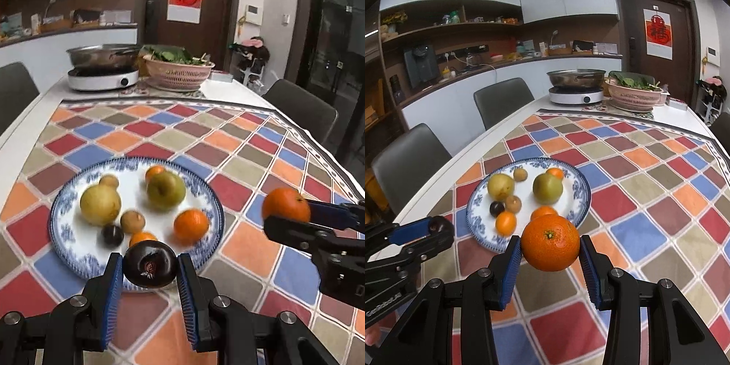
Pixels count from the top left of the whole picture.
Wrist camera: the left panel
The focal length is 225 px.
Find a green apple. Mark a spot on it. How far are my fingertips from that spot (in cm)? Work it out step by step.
Where the fingertips would meet: at (149, 261), depth ≈ 13.1 cm
Green apple: at (166, 190), depth ≈ 26.4 cm
Forward = object depth - fingertip depth = 26.4 - 13.1 = 13.3 cm
Right of the fingertips ≈ 1.9 cm
Down from the fingertips ≈ -4.9 cm
Straight-line distance = √(forward² + right² + down²) = √(13.3² + 1.9² + (-4.9)²) = 14.3 cm
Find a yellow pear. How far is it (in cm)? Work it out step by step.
Pixel: (100, 204)
Edge pixels: (94, 226), (105, 185)
Size in pixels = √((105 - 94)² + (226 - 185)²) = 42 px
Real size ≈ 4.8 cm
Distance = focal length × real size / size in pixels = 225 × 4.8 / 42 = 25.7 cm
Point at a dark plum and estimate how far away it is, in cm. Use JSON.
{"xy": [149, 268], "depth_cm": 11.3}
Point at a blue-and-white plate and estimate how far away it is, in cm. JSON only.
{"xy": [65, 210], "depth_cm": 27.0}
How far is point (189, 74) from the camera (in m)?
0.602
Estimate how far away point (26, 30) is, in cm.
124.9
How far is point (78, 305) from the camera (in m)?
0.077
